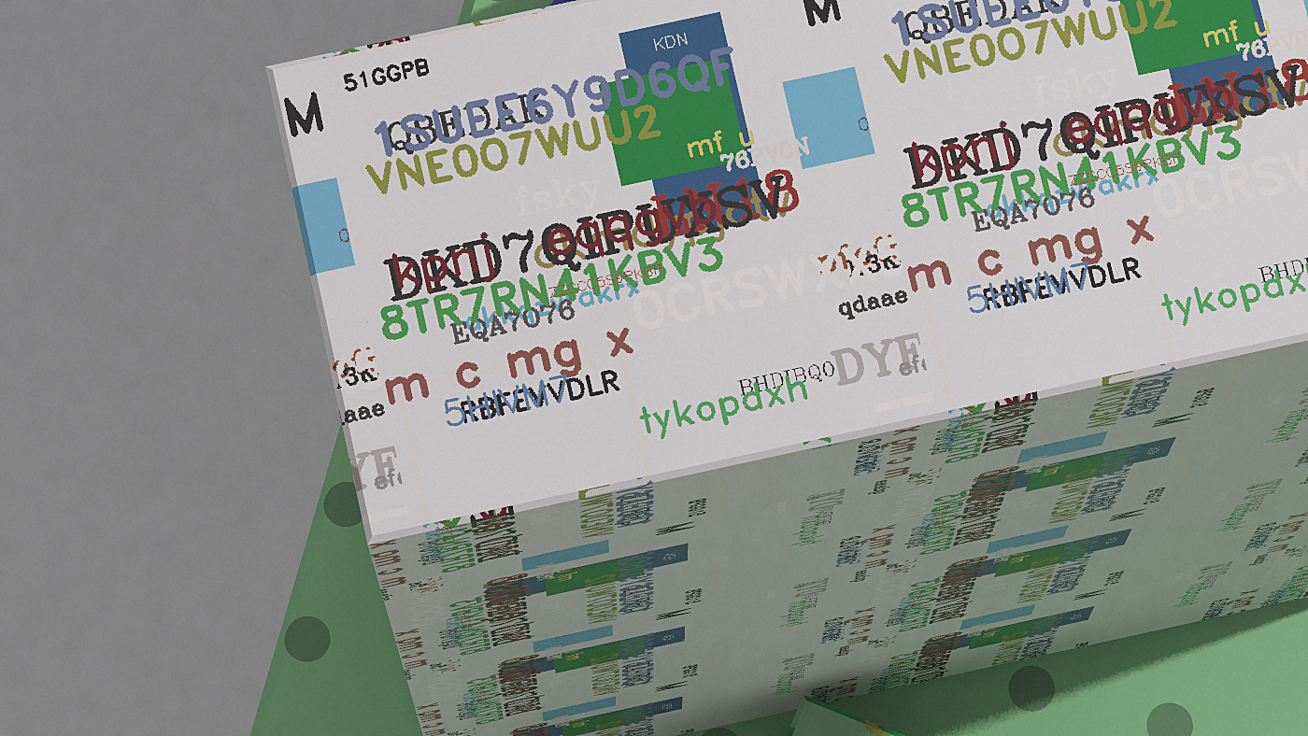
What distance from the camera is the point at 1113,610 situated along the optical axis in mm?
833

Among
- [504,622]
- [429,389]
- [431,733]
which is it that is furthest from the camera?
[431,733]

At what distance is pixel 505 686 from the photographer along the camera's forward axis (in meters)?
0.774

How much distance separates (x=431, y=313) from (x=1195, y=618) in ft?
0.804

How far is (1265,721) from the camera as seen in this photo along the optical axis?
0.863 m

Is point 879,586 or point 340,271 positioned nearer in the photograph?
point 340,271

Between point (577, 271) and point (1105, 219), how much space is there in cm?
6.5

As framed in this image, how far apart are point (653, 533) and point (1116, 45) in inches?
3.43

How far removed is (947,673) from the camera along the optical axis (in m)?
0.861

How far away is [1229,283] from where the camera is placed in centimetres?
65.2

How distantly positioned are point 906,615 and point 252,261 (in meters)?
1.041

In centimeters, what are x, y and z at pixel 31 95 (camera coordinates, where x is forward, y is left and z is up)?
(182.9, 21.5, 9.4)

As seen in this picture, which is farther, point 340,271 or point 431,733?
point 431,733

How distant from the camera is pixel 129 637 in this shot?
1.789 meters

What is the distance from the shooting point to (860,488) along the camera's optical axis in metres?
0.682

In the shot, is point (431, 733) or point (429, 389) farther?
point (431, 733)

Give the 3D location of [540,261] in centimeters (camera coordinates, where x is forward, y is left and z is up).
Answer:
(65.3, 1.4, 1.3)

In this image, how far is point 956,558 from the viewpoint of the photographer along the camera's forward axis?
0.752m

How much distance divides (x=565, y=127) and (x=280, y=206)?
1.170 m

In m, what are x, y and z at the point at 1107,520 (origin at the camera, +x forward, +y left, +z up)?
(0.749, -0.064, -0.022)

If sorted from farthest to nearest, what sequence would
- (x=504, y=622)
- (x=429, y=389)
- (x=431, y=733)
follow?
(x=431, y=733) > (x=504, y=622) > (x=429, y=389)

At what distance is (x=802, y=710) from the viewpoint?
0.834m

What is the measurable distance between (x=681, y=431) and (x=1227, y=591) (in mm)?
213
